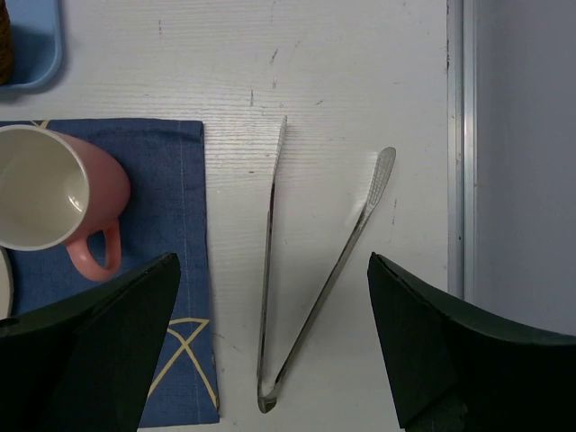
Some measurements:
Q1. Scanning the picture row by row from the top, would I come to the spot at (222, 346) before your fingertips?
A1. No.

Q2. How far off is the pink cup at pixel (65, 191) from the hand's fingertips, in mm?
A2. Approx. 241 mm.

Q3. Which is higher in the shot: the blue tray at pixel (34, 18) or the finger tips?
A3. The blue tray at pixel (34, 18).

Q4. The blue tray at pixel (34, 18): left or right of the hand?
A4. Left.

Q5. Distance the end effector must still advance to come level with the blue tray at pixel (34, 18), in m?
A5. Approx. 0.253 m.

